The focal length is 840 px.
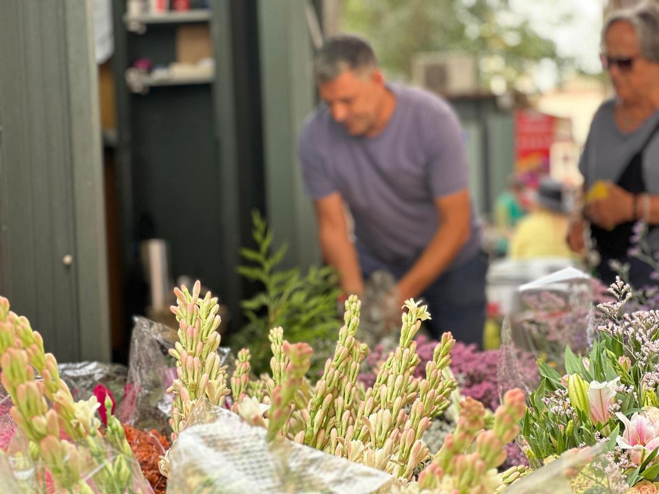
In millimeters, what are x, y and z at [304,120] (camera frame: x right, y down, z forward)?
(-140, -710, 4695)

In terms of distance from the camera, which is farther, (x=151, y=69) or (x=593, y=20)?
(x=593, y=20)

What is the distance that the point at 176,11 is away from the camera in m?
4.95

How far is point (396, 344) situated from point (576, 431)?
3.08ft

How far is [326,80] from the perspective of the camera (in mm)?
2760

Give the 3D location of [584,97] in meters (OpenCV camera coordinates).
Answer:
(6.80, -3.99, 22.38)

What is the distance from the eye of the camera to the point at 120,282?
4.89m

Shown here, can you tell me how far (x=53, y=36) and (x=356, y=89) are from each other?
1494mm

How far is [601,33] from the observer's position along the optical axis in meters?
2.62

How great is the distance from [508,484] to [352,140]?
227cm

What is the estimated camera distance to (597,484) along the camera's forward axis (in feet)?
2.43

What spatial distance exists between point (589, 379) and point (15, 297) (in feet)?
2.95

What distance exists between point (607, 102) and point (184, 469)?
2.43 metres

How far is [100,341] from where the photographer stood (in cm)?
154

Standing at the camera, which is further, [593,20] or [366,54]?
[593,20]

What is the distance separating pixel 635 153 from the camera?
2557 millimetres

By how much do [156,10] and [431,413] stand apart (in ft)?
14.8

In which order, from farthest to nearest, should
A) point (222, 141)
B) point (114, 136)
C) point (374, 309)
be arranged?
point (114, 136) > point (222, 141) > point (374, 309)

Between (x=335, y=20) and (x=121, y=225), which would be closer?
(x=121, y=225)

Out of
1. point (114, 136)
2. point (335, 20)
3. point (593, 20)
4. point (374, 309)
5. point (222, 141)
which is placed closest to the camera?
point (374, 309)

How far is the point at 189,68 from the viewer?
4945 millimetres

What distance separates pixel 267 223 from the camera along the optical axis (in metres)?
4.33

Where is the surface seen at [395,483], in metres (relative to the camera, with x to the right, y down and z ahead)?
(0.06, 0.22, 0.79)
